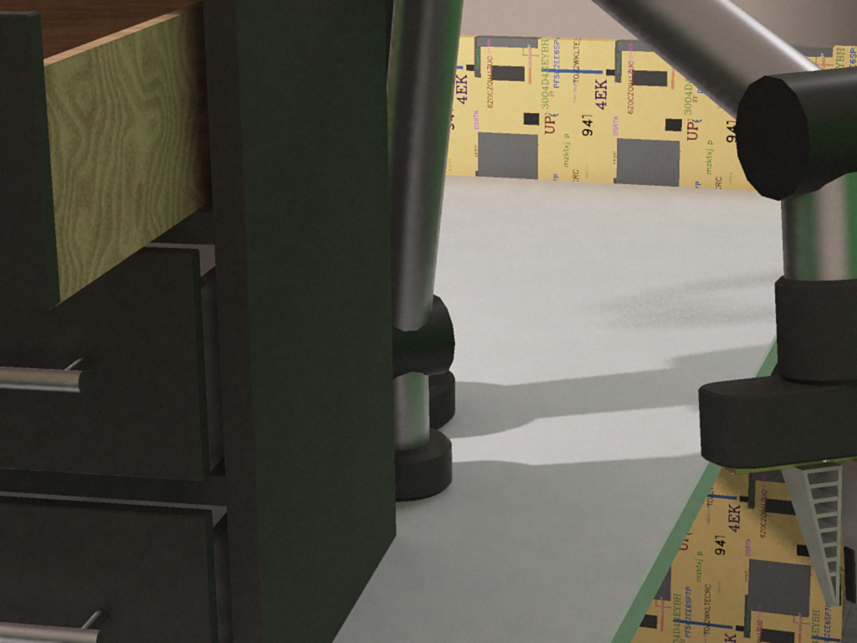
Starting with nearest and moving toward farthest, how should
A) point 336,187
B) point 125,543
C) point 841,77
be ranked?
point 841,77, point 125,543, point 336,187

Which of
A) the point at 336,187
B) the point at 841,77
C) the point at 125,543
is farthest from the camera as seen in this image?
the point at 336,187

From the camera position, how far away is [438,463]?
55.54 inches

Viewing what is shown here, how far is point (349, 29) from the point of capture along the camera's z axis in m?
1.160

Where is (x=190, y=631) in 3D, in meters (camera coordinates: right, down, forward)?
(-0.127, 0.165, 1.031)

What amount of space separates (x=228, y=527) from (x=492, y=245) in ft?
3.803

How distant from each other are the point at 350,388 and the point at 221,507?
19.7 centimetres

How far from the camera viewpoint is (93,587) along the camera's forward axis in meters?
1.036

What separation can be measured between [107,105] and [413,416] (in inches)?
23.16

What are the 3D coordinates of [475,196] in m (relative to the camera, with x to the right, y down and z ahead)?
(0.058, -0.155, 2.398)

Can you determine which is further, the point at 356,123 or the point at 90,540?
the point at 356,123

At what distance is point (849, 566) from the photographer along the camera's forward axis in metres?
0.968

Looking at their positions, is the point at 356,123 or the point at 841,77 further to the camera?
the point at 356,123

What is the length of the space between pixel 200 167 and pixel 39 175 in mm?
207

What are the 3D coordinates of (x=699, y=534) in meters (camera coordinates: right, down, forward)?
(0.356, 0.280, 2.550)

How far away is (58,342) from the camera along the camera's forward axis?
1.001m

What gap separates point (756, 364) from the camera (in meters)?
1.715

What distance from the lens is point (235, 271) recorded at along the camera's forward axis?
982 mm

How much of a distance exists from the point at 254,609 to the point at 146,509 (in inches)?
3.10

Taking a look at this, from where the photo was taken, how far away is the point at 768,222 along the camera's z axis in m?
2.240

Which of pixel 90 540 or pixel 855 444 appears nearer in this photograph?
pixel 855 444

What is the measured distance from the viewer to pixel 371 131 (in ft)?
4.018

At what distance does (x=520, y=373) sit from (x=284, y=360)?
66.6 centimetres
